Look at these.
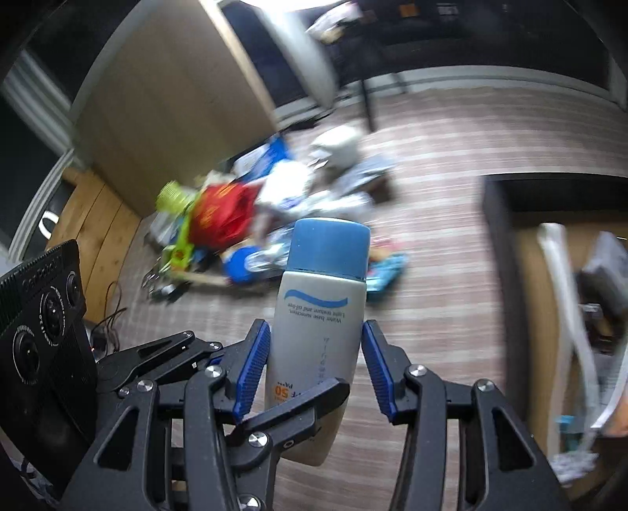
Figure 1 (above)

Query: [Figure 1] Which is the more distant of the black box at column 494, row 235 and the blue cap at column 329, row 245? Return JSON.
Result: {"result": "black box"}
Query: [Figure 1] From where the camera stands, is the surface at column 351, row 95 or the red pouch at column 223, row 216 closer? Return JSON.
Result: {"result": "red pouch at column 223, row 216"}
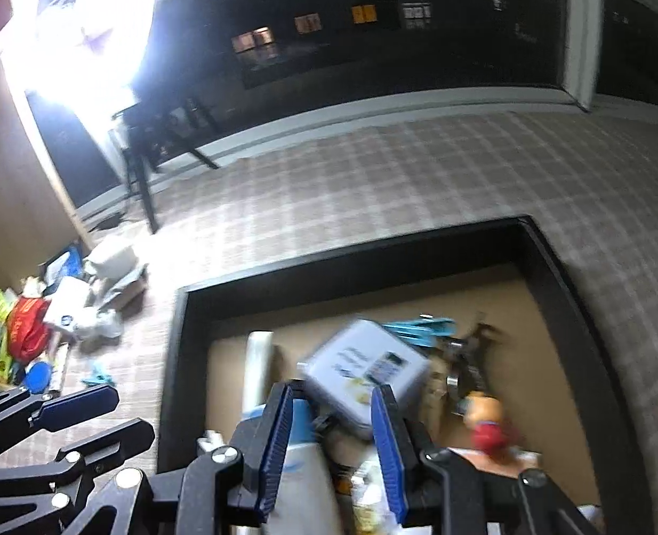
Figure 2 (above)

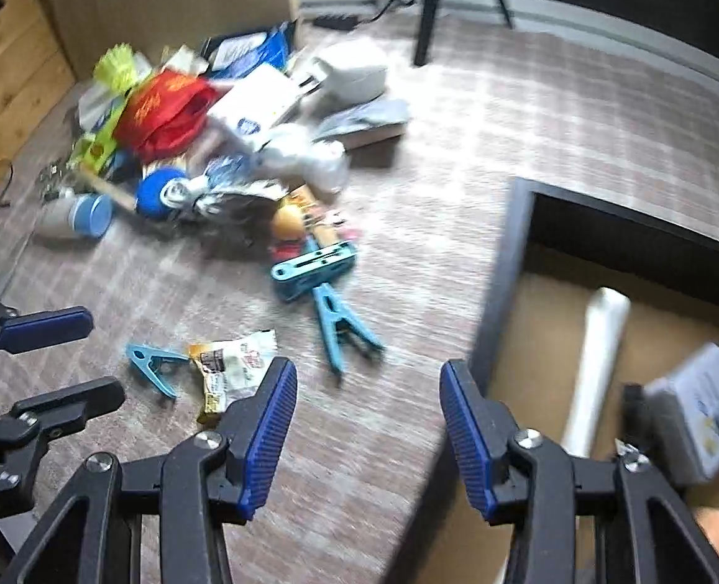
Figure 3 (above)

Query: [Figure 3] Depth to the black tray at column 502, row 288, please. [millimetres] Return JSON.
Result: {"result_mm": 174}
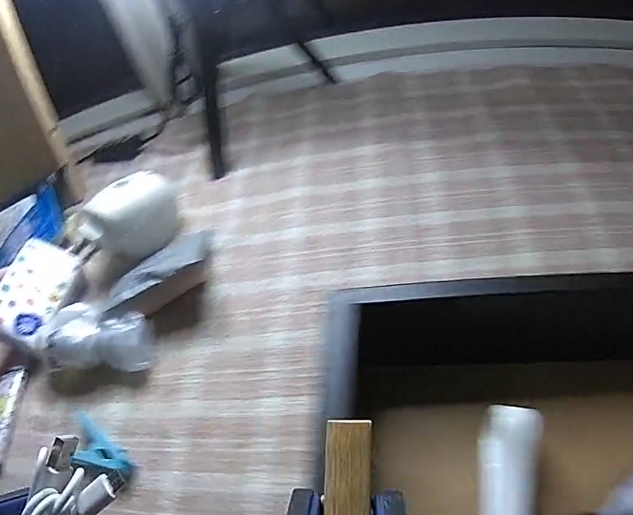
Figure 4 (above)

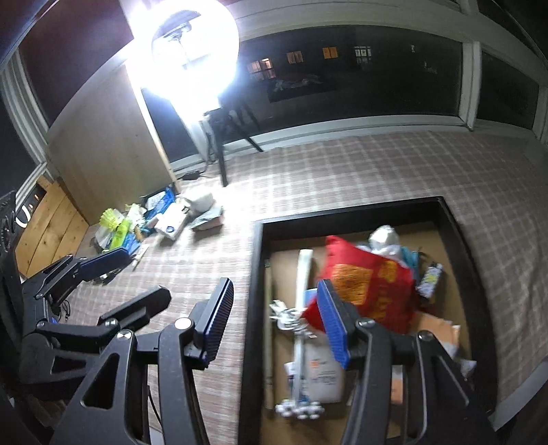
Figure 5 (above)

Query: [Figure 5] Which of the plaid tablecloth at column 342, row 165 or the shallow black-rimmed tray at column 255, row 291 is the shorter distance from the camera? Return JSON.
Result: {"result": "shallow black-rimmed tray"}
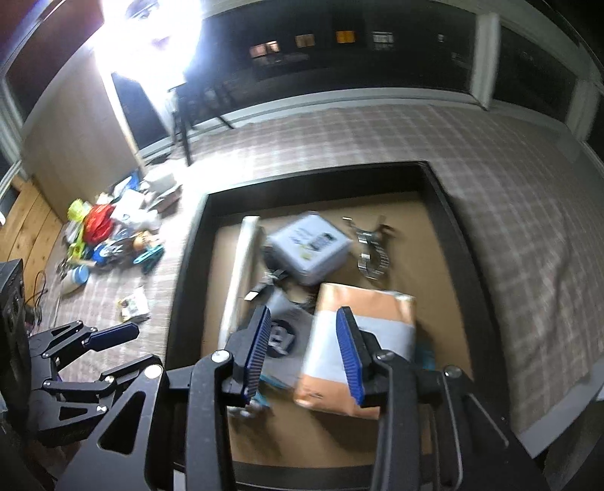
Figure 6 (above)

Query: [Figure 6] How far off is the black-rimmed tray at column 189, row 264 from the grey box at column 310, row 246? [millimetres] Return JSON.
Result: {"result_mm": 141}
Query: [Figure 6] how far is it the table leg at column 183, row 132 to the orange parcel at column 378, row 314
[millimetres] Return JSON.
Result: {"result_mm": 499}
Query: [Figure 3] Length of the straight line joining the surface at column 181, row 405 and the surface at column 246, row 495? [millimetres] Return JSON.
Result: {"result_mm": 190}
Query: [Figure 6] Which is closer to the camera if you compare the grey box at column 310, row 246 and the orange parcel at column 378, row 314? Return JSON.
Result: {"result": "orange parcel"}
